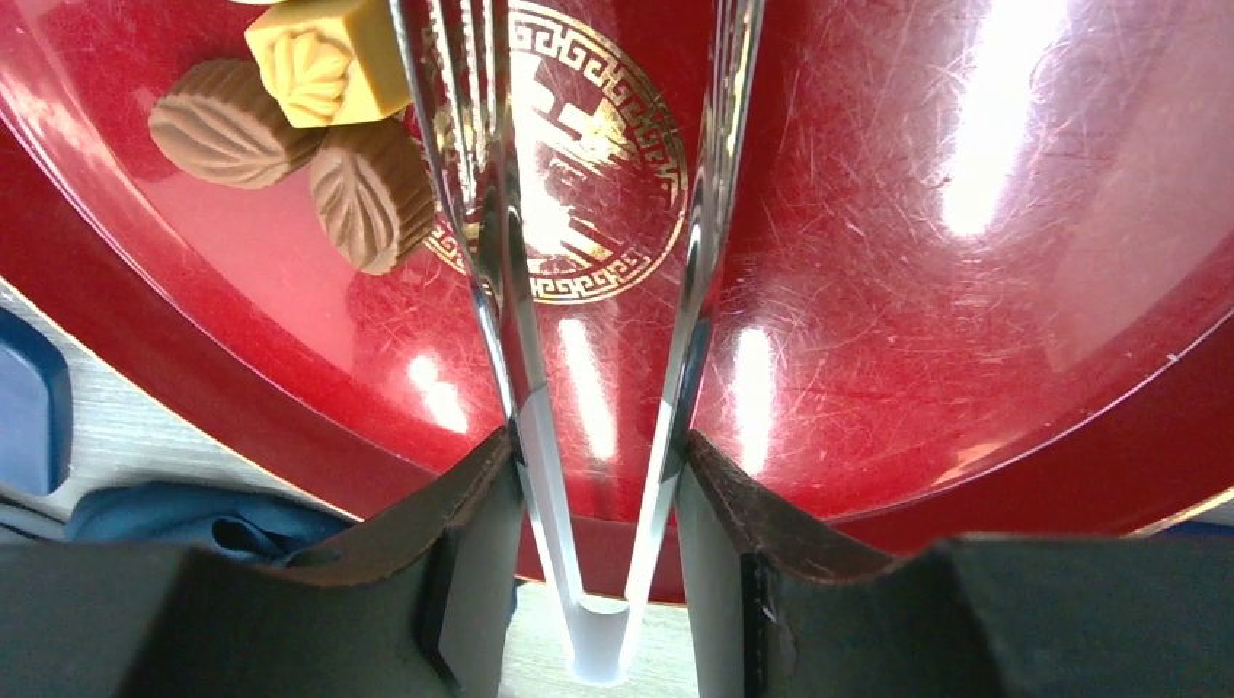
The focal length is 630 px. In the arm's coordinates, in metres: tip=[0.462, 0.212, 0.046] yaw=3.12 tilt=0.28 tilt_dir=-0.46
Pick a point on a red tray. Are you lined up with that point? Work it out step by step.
Red tray: pixel (969, 374)
Going straight down, the gripper lands at: (622, 357)
Offset right in the image ≈ 0.082 m
Offset up in the image ≈ 0.014 m, ignoring height (the point only appears below the landing spot because of the viewpoint)
Image right, in the arm's axes = (cos(yaw), sin(yaw)) = (cos(3.12), sin(3.12)) = (-1.000, 0.022)
Image up, in the arm's axes = (-sin(yaw), cos(yaw)) = (-0.022, -1.000)
Move = offset right × image right + offset up × image up = 0.082 × (-1.000, 0.022) + 0.014 × (-0.022, -1.000) = (-0.082, -0.012) m
Target = tip + move = (0.462, 0.212) + (-0.082, -0.012) = (0.380, 0.200) m
Distance to move = √((-0.082)² + (-0.012)²) = 0.083 m
Lined up (within 0.02 m)? 0.083 ≥ 0.02, so no
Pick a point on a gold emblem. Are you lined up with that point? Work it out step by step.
Gold emblem: pixel (597, 138)
Going straight down, the gripper lands at: (622, 357)
Offset right in the image ≈ -0.004 m
Offset up in the image ≈ 0.062 m
Image right, in the arm's axes = (cos(yaw), sin(yaw)) = (cos(3.12), sin(3.12)) = (-1.000, 0.022)
Image up, in the arm's axes = (-sin(yaw), cos(yaw)) = (-0.022, -1.000)
Move = offset right × image right + offset up × image up = -0.004 × (-1.000, 0.022) + 0.062 × (-0.022, -1.000) = (0.003, -0.062) m
Target = tip + move = (0.462, 0.212) + (0.003, -0.062) = (0.465, 0.150) m
Distance to move = √(0.003² + (-0.062)²) = 0.062 m
Lined up (within 0.02 m)? 0.062 ≥ 0.02, so no
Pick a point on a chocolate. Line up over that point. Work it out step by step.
Chocolate: pixel (224, 134)
Going straight down, the gripper lands at: (622, 357)
Offset right in the image ≈ -0.079 m
Offset up in the image ≈ 0.061 m
Image right, in the arm's axes = (cos(yaw), sin(yaw)) = (cos(3.12), sin(3.12)) = (-1.000, 0.022)
Image up, in the arm's axes = (-sin(yaw), cos(yaw)) = (-0.022, -1.000)
Move = offset right × image right + offset up × image up = -0.079 × (-1.000, 0.022) + 0.061 × (-0.022, -1.000) = (0.078, -0.063) m
Target = tip + move = (0.462, 0.212) + (0.078, -0.063) = (0.540, 0.149) m
Distance to move = √(0.078² + (-0.063)²) = 0.100 m
Lined up before moving (within 0.02 m)? 0.100 ≥ 0.02, so no
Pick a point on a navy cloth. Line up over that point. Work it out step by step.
Navy cloth: pixel (251, 527)
Going straight down, the gripper lands at: (622, 357)
Offset right in the image ≈ -0.176 m
Offset up in the image ≈ -0.145 m
Image right, in the arm's axes = (cos(yaw), sin(yaw)) = (cos(3.12), sin(3.12)) = (-1.000, 0.022)
Image up, in the arm's axes = (-sin(yaw), cos(yaw)) = (-0.022, -1.000)
Move = offset right × image right + offset up × image up = -0.176 × (-1.000, 0.022) + (-0.145) × (-0.022, -1.000) = (0.179, 0.141) m
Target = tip + move = (0.462, 0.212) + (0.179, 0.141) = (0.641, 0.353) m
Distance to move = √(0.179² + 0.141²) = 0.228 m
Lined up before moving (within 0.02 m)? 0.228 ≥ 0.02, so no
